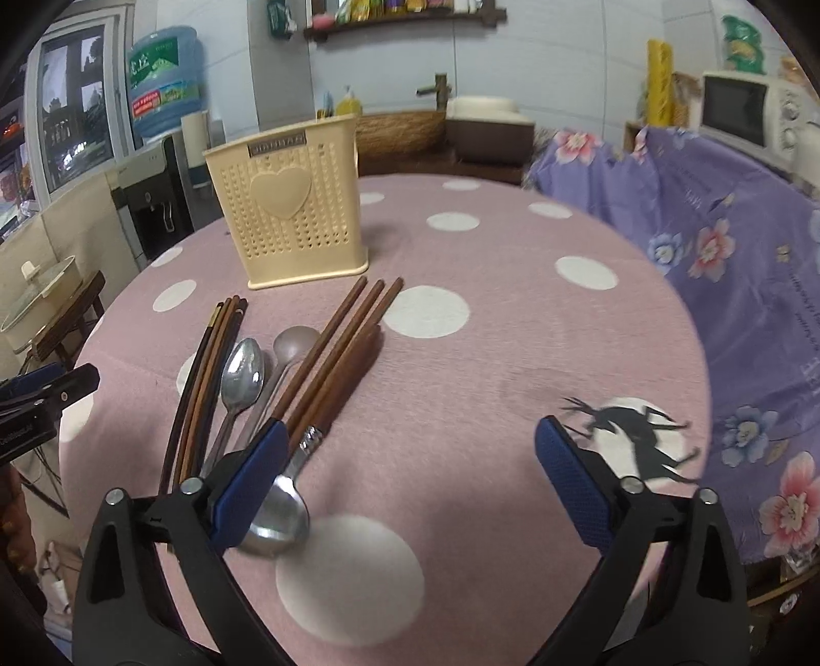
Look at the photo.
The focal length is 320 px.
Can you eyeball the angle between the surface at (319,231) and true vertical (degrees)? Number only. 2
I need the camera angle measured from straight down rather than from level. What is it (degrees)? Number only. 49
